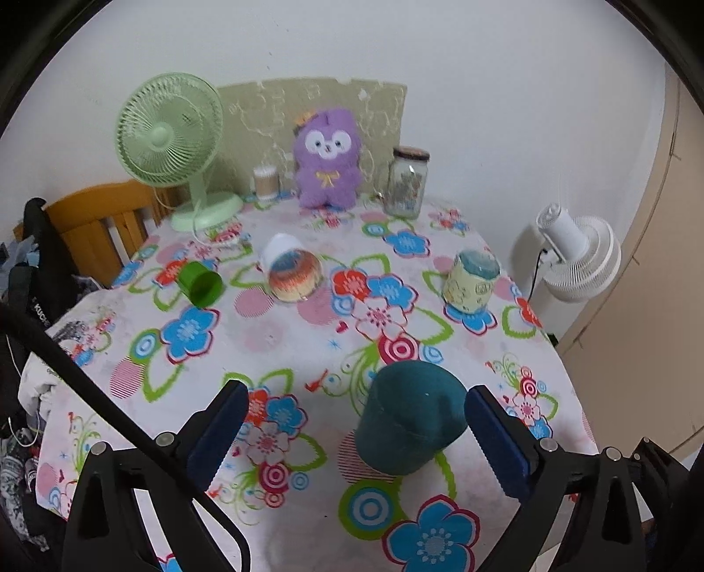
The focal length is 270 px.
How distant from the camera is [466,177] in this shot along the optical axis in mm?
607

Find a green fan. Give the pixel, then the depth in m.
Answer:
(172, 141), 0.305 m

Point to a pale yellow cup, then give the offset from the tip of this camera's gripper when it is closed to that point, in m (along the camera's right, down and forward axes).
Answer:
[471,286], offset (0.145, -0.059, 0.183)

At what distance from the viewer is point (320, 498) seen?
0.182 meters

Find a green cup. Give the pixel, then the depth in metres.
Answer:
(200,284), 0.322 metres

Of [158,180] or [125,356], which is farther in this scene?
[158,180]

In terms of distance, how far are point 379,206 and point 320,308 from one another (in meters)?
0.342

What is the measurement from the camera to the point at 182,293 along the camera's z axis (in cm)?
34.1

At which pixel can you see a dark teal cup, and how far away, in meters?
[407, 423], 0.134 meters

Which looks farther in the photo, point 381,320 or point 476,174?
point 476,174

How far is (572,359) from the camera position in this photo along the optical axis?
1021 mm

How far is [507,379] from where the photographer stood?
0.901 feet

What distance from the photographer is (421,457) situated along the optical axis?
14.8cm

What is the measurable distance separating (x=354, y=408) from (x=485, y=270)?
222mm

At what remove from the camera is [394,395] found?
145 mm

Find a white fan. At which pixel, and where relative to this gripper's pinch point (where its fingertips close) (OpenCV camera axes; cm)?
(577, 255), offset (61.1, -17.3, 41.6)

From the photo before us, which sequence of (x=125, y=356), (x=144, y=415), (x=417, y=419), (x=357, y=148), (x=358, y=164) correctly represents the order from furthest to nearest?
(x=358, y=164) → (x=357, y=148) → (x=125, y=356) → (x=144, y=415) → (x=417, y=419)

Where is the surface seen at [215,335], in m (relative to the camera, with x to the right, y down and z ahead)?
(-0.167, 0.035, 0.295)

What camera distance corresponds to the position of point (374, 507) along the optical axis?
7.03 inches

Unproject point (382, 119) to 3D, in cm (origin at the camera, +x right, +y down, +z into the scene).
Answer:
(6.3, -42.3, 50.3)

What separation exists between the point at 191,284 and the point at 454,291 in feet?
1.110

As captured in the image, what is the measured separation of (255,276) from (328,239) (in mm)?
149

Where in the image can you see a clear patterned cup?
(293, 273)
